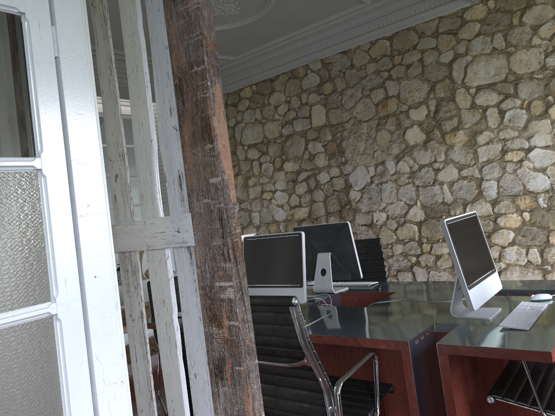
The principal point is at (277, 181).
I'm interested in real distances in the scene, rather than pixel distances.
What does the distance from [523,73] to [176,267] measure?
311 centimetres

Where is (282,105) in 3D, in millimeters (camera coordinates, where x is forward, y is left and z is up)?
(5074, -49, 802)

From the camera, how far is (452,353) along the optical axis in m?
1.93

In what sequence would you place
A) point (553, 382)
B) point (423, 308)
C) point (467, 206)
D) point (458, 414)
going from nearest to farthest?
point (458, 414) < point (553, 382) < point (423, 308) < point (467, 206)

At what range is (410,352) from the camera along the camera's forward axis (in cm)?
205

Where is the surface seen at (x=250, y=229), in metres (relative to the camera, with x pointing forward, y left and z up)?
(5.42, 0.31, -0.54)

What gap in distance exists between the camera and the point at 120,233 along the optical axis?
78.7 inches

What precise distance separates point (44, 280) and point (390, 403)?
7.00ft

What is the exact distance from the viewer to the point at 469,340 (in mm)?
1945

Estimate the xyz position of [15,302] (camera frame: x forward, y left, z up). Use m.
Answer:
(1.34, 0.73, -0.34)

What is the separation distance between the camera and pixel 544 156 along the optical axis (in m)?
3.56

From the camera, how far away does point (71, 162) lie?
1500mm

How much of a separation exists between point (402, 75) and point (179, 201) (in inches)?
119

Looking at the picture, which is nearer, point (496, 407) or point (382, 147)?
point (496, 407)

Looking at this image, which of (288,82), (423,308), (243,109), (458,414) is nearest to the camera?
(458,414)

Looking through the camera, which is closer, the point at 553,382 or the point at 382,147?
the point at 553,382

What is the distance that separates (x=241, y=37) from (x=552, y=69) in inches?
102

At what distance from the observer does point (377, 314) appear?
2.57 m

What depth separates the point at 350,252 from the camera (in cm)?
334

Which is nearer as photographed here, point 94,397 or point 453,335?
point 94,397

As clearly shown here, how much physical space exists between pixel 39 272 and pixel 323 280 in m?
2.27

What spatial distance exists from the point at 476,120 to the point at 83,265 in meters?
3.32

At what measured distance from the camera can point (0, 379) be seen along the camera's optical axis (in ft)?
4.22
